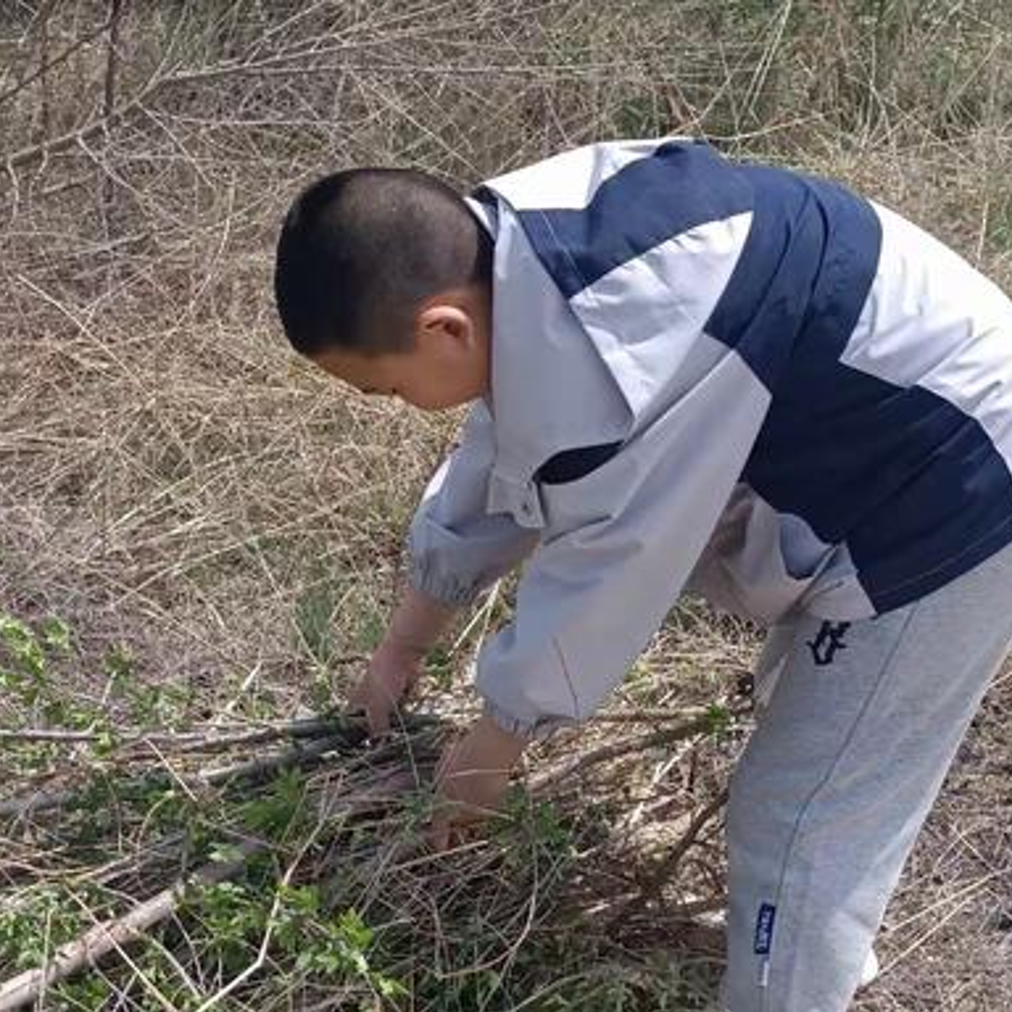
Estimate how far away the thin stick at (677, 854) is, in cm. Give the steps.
Edges: (728, 792), (626, 912)
Actual span ≈ 20.8 cm
Span in pixels = √((728 − 626)² + (912 − 792)²) = 157 px
Focal length ≈ 1840 px
Depth = focal length × actual span / span in pixels = 1840 × 20.8 / 157 = 243.8 cm
